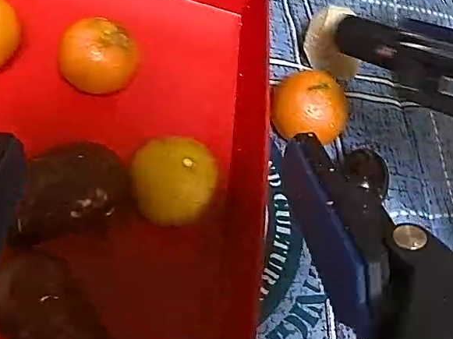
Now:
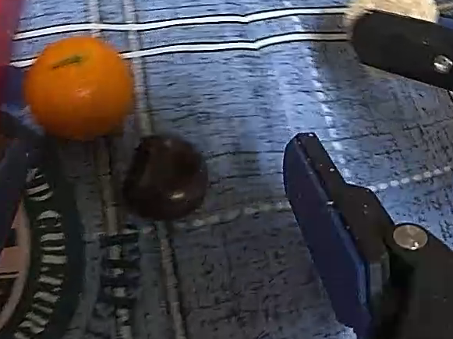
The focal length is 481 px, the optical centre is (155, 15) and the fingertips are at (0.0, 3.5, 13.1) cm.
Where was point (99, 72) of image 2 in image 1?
[337, 100]
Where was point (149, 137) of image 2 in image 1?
[354, 153]
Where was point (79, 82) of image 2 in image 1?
[326, 104]
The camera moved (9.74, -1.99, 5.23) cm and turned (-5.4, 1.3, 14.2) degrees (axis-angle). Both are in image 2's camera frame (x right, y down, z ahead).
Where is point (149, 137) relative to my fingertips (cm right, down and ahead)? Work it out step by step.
Match in image 1: (354, 153)
Lens distortion: too large to triangulate
Estimated depth ≈ 14.7 cm
Right of the camera = (x − centre x) × depth ÷ focal length = (149 − 155) × 14.7 ÷ 481 = -0.2 cm
Down from the camera = (y − centre y) × depth ÷ focal length = (137 − 15) × 14.7 ÷ 481 = 3.7 cm
Offset = (right, down, depth) − fingertips = (-0.2, 3.7, 14.7) − (0.0, 3.5, 13.1) = (-0.2, 0.2, 1.6) cm
Between the fingers? maybe
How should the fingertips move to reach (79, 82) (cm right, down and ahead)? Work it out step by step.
Match in image 1: (326, 104)
Lens distortion: significant, but it mostly cancels in the depth
Without the rotation = (326, 104) rotated by (5.4, -1.3, -14.2) degrees = (323, 15)
Shift in x = 323 − 79 = 244 px
Pixels from centre = 323 − 155 = 168 px
Depth = (focal length × move right − pixels from centre × move ahead) ÷ shift = (481 × 9.74 − 168 × 5.23) ÷ 244 = (4684.94 − 878.64) ÷ 244 = 3806.3 ÷ 244 = 15.6 cm
Right of the camera = (x − centre x) × depth ÷ focal length = (79 − 155) × 15.6 ÷ 481 = -2.5 cm
Down from the camera = (y − centre y) × depth ÷ focal length = (82 − 15) × 15.6 ÷ 481 = 2.2 cm
Offset = (right, down, depth) − fingertips = (-2.5, 2.2, 15.6) − (0.0, 3.5, 13.1) = (-2.5, -1.3, 2.5) cm
Between the fingers? no
